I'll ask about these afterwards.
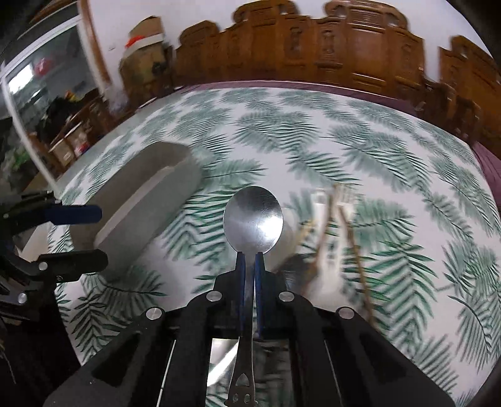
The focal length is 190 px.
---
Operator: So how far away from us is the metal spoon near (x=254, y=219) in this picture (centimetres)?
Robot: 13.7 cm
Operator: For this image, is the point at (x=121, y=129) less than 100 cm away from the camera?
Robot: Yes
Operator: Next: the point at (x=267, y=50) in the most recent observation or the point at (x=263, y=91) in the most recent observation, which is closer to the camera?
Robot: The point at (x=263, y=91) in the most recent observation
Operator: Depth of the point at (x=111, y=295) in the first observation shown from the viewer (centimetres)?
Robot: 17.5 cm
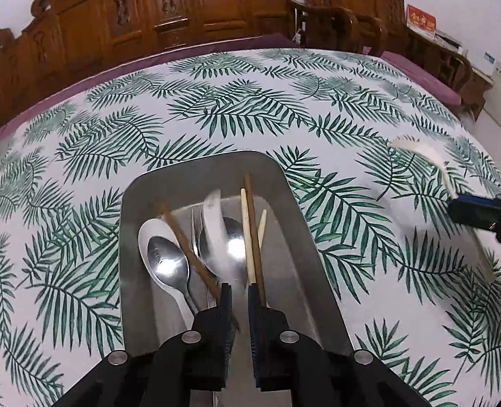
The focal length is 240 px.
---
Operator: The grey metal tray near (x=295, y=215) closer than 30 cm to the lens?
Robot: Yes
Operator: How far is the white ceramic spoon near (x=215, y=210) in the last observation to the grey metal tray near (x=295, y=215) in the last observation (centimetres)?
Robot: 6.1 cm
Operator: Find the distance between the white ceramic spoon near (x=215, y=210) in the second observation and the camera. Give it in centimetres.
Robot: 18.3 cm
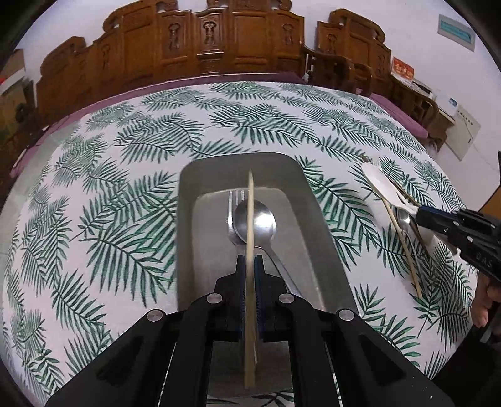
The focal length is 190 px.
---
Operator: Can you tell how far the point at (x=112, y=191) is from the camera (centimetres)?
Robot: 23.2 cm
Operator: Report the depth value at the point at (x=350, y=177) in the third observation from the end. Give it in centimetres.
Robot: 23.4 cm
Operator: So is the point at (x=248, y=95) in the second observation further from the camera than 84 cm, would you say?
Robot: No
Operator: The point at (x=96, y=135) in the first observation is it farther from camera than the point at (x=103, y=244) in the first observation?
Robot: Yes
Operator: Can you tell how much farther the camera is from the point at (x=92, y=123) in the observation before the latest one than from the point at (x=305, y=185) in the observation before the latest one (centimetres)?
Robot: 10.3 cm
